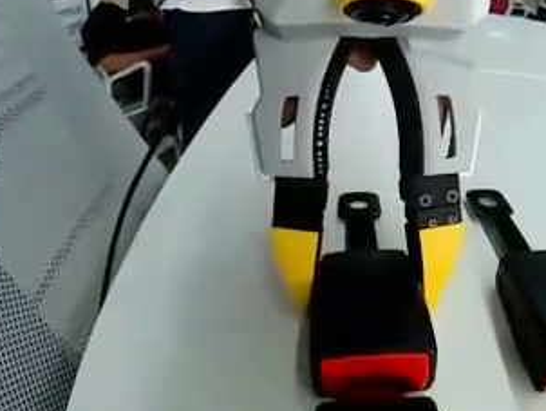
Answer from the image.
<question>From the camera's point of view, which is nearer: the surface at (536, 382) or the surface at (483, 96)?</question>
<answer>The surface at (536, 382).</answer>
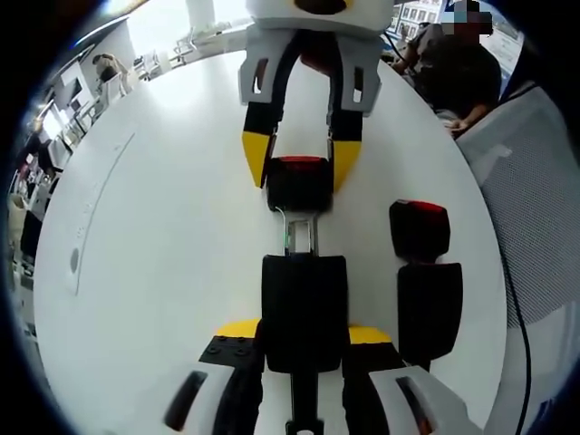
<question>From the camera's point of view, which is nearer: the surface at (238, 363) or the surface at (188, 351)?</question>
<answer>The surface at (238, 363).</answer>
